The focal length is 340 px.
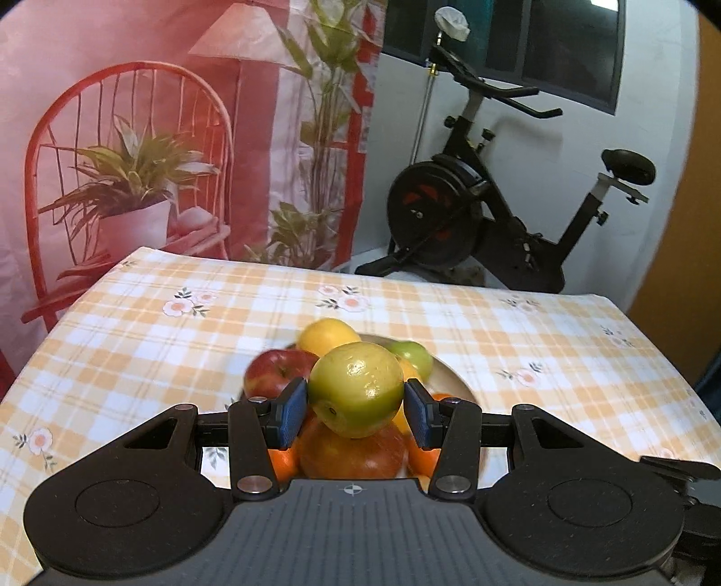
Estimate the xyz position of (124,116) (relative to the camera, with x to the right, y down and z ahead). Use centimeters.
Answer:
(-35.2, -29.1, 36.7)

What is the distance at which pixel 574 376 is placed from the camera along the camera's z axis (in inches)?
13.40

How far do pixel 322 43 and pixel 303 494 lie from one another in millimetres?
863

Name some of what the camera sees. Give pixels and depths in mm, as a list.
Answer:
- yellow-green apple (356,389): 141 mm
- fruit plate (455,383): 287 mm
- printed curtain (158,135): 438 mm
- exercise bike (496,226): 1196 mm

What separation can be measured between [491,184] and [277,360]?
3.950 feet

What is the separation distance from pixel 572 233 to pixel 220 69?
113.3 centimetres

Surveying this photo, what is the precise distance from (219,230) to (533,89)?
0.960 m

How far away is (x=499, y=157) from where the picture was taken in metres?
1.329

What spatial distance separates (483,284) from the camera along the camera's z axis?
1.461 m

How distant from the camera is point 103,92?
0.316m

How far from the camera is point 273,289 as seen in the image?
424 mm

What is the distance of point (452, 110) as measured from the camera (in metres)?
1.404

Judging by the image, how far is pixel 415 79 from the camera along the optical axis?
134.5cm

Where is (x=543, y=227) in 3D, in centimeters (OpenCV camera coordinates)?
(82.8, -33.8, 127.6)

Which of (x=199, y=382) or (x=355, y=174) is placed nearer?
(x=199, y=382)

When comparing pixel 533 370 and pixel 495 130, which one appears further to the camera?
pixel 495 130

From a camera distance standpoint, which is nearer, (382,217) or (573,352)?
(573,352)

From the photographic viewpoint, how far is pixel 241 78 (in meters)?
0.512
